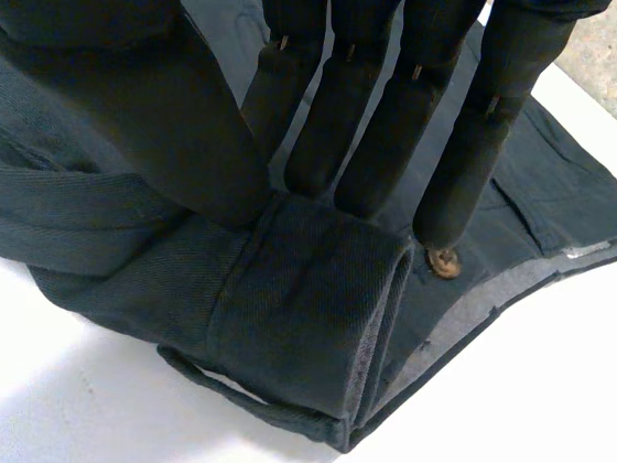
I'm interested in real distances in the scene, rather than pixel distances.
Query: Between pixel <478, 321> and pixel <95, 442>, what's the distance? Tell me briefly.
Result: 16.1 cm or so.
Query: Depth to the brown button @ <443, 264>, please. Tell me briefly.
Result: Close to 20.3 cm.
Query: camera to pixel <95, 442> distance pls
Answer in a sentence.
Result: That's 11.7 cm.
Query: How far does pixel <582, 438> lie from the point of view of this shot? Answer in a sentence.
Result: Pixel <582, 438> sits about 19.4 cm away.
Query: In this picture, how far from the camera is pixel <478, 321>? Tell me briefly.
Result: 20.0 cm or so.
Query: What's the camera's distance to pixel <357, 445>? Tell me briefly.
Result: Approximately 14.7 cm.
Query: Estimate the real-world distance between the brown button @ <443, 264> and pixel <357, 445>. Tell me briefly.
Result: Somewhere around 9.3 cm.
